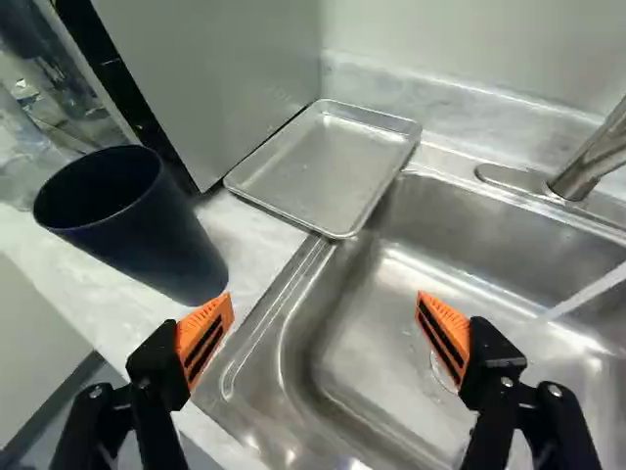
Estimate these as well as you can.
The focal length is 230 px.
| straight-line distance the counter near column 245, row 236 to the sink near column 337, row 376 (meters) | 0.305 |
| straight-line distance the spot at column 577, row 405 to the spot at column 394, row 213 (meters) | 0.413 |
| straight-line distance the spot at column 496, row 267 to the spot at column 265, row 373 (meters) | 0.469 |
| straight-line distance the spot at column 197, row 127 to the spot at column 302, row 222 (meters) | 0.182 |
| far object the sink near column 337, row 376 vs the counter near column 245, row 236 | sink |
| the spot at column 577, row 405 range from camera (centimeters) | 9.2 |
